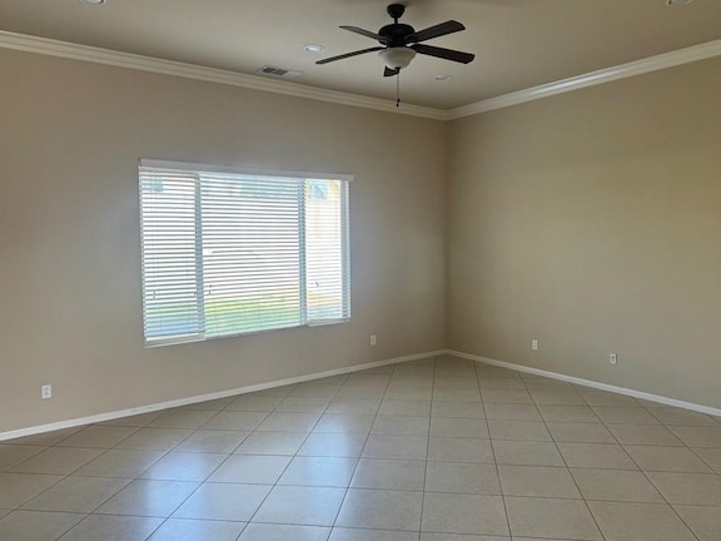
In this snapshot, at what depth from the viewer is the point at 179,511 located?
112 inches

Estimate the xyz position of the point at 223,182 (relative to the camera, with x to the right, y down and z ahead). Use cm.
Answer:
(-130, -84, 478)

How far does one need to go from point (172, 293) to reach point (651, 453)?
4027 millimetres

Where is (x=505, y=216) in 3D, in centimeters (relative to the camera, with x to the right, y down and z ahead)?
(168, -63, 575)

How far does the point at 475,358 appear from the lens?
6.15 m

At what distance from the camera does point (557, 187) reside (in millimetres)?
5207

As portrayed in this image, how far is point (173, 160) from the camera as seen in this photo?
4483 mm

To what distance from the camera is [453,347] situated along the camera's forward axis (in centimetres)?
643

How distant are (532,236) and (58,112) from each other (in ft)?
15.2

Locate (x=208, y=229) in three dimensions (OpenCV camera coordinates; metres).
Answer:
(-1.42, -0.38, 4.70)

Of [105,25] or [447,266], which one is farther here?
[447,266]

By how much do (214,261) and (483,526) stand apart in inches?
129

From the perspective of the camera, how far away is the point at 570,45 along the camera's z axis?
13.1 ft

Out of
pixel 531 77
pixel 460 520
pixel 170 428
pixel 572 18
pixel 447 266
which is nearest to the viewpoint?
pixel 460 520

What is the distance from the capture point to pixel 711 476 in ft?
10.2

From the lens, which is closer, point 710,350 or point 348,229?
point 710,350

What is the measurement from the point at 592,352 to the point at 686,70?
8.78 feet

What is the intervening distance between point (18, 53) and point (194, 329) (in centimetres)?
258

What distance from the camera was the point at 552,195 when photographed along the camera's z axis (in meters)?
5.26

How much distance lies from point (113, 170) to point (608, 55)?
14.2ft

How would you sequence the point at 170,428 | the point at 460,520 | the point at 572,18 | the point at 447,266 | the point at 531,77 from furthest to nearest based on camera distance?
the point at 447,266 → the point at 531,77 → the point at 170,428 → the point at 572,18 → the point at 460,520

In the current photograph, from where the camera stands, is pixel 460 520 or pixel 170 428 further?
pixel 170 428

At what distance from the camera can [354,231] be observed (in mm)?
5655
